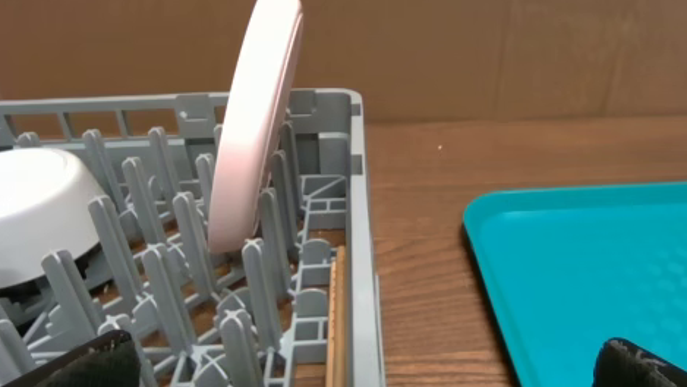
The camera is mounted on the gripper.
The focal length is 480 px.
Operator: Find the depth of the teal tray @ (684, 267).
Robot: 35.6cm.
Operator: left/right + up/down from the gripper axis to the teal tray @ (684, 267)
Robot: 23.8cm right, 13.7cm down.
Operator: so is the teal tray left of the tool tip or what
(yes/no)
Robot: No.
